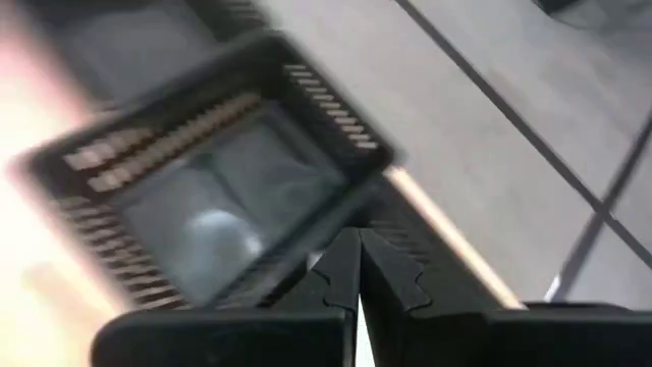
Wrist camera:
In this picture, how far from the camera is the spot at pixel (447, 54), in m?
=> 1.503 meters
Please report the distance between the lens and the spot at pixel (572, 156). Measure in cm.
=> 148.8 centimeters
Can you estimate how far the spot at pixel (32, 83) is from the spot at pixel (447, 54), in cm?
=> 158.4 centimeters
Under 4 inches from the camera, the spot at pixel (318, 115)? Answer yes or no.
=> no
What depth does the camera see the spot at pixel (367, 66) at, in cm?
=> 134.4 centimeters
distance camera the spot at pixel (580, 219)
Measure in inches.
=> 53.7 inches
